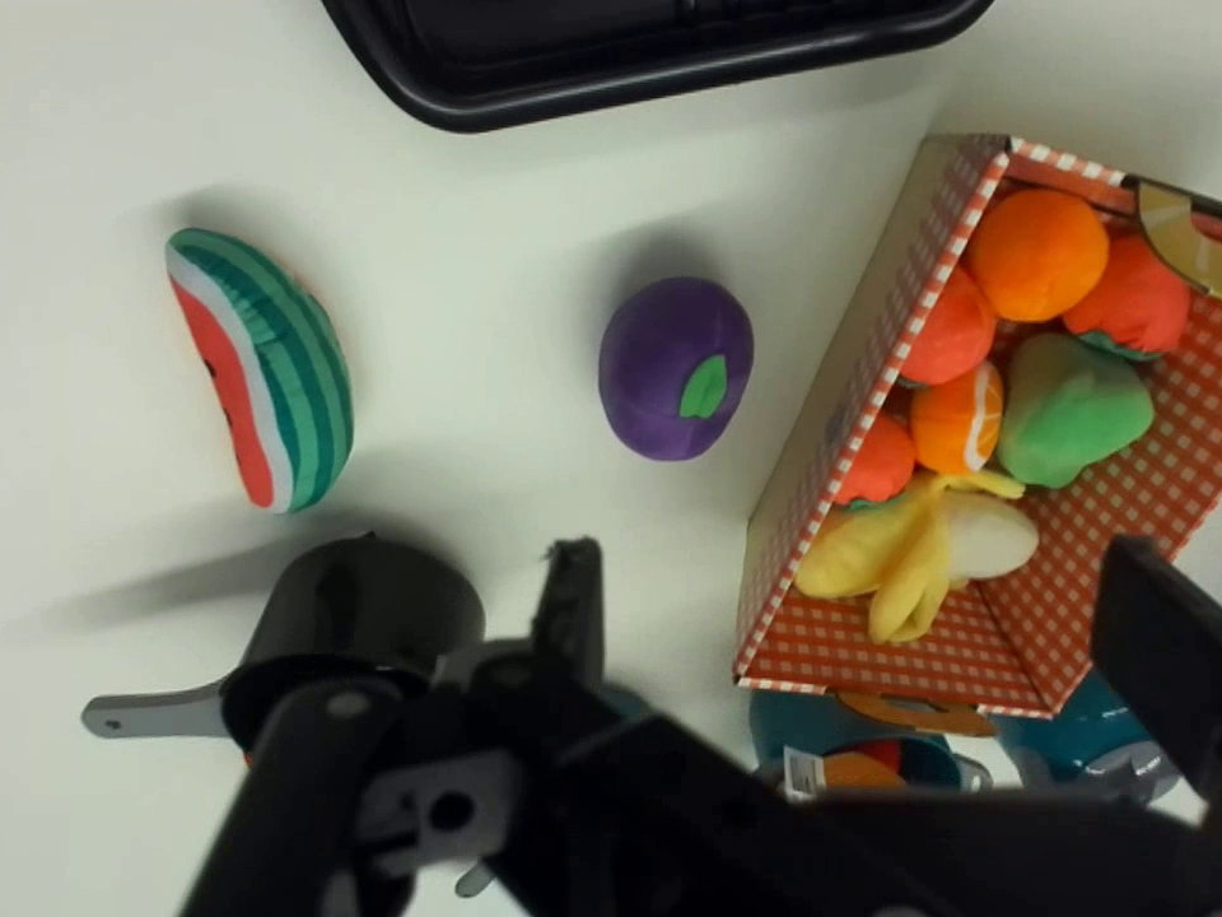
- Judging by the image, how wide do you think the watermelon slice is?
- Approximately 5.1 cm.
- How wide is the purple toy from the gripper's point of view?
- My estimate is 6.3 cm.
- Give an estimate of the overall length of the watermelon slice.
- 11.7 cm, roughly.
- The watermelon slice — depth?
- The depth is 37.2 cm.
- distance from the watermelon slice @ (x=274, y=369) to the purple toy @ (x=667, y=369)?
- The distance is about 15.7 cm.
